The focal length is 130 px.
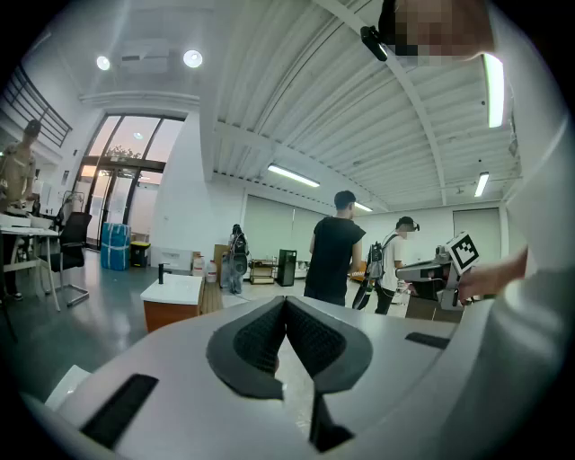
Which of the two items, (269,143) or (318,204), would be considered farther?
(318,204)

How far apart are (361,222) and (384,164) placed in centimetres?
333.4

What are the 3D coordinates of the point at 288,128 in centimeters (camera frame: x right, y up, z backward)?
(5.7, 154.4, -171.9)

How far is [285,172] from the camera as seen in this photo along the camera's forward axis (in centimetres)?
233.8

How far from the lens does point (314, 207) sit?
485.1cm

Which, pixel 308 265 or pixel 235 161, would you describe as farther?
pixel 308 265

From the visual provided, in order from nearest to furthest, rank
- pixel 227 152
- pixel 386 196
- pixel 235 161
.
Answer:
pixel 227 152 → pixel 235 161 → pixel 386 196

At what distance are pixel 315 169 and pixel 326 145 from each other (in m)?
0.532

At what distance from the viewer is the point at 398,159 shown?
1.884 metres

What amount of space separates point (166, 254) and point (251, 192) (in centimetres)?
268.9

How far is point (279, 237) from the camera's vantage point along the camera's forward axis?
4208 millimetres

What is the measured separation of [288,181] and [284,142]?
147.5 cm

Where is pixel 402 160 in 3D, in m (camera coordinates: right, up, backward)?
(2.170, 1.332, -1.875)

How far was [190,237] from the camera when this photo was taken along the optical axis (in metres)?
2.909

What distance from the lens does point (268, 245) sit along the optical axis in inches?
157.23

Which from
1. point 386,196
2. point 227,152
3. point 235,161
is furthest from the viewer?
point 386,196

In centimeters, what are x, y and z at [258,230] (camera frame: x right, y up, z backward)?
(-77.3, 4.3, -386.8)

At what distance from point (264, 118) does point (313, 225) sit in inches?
151.16

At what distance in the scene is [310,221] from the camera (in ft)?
15.878

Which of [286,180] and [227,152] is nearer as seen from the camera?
[227,152]

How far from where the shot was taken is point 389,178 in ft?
8.331

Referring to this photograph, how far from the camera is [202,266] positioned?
2719 mm

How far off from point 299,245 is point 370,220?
9.964 ft
